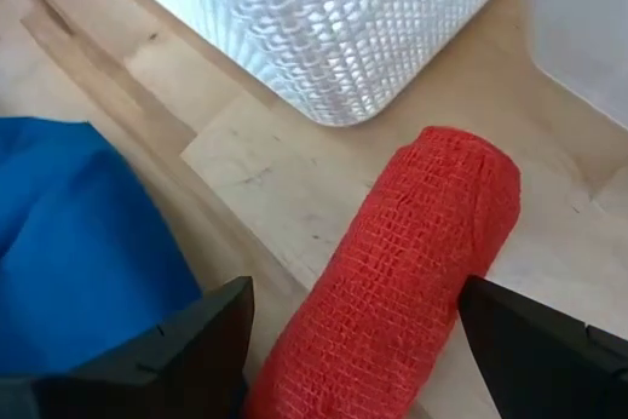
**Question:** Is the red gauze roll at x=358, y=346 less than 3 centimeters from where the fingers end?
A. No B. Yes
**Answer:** B.

